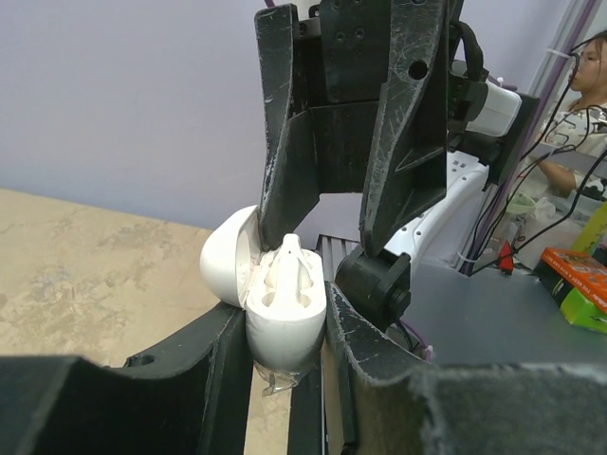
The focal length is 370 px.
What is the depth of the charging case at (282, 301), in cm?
12.3
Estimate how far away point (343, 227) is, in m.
0.759
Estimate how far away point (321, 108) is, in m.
0.197
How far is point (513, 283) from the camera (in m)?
0.750
